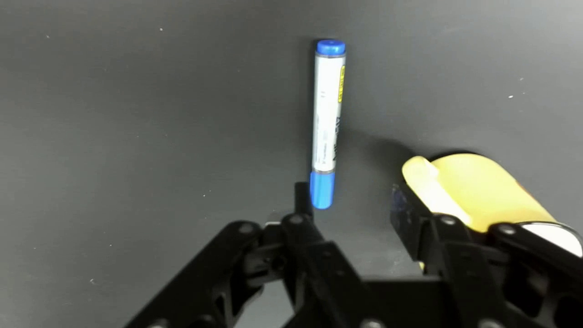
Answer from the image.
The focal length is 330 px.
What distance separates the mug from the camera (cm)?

21.8cm, roughly.

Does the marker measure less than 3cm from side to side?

Yep.

